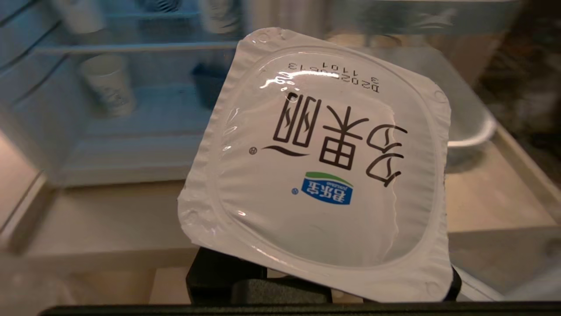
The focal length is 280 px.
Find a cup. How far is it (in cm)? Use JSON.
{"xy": [104, 68], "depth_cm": 46.5}
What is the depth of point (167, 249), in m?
0.414
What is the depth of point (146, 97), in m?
0.561
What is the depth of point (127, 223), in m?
0.440
